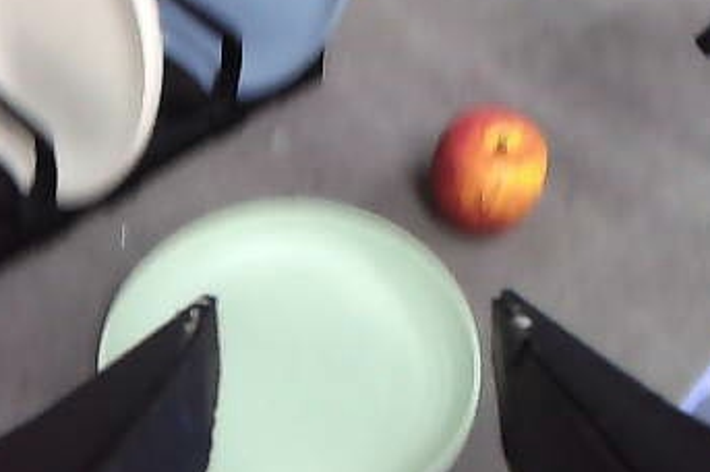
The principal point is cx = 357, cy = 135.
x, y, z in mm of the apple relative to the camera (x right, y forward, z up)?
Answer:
80, 555, -12
